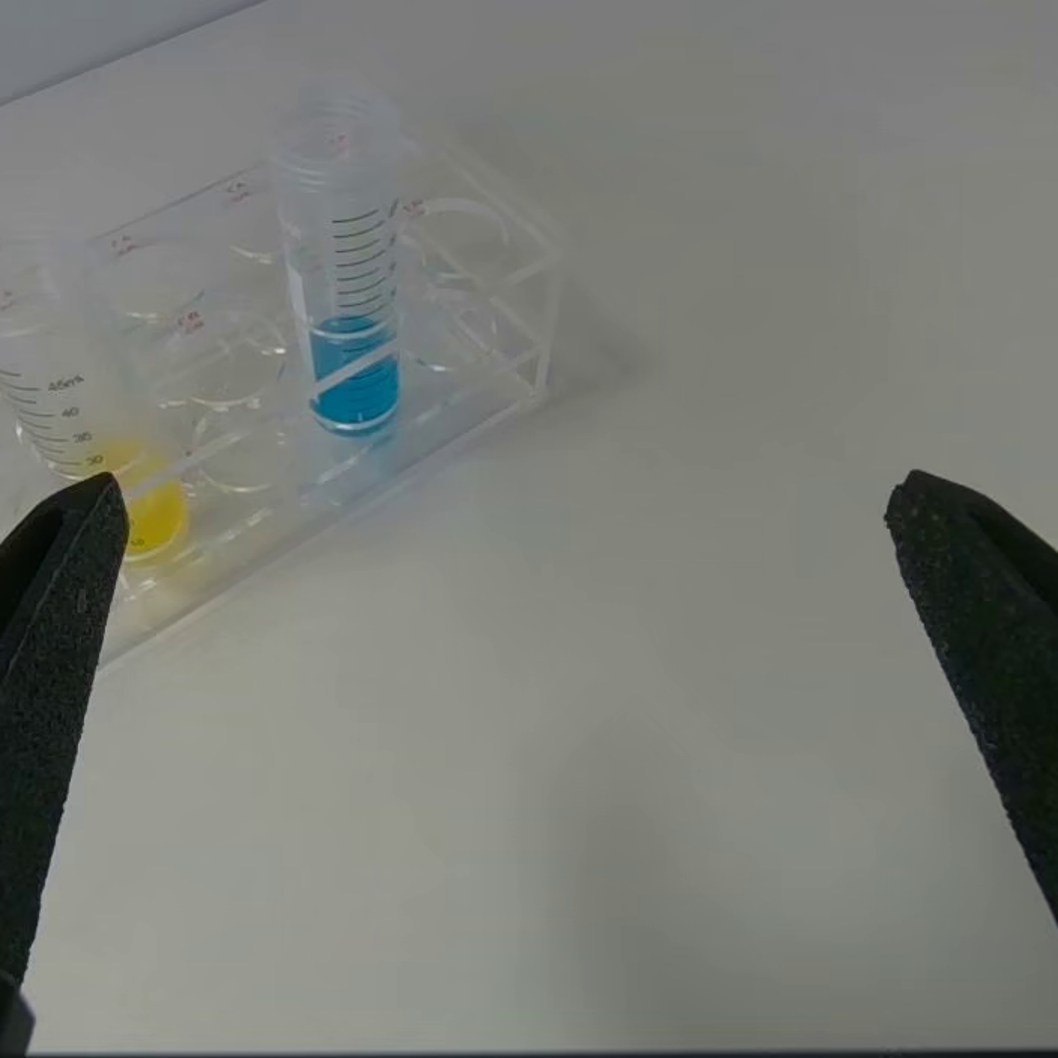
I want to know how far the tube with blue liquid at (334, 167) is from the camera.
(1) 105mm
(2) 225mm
2
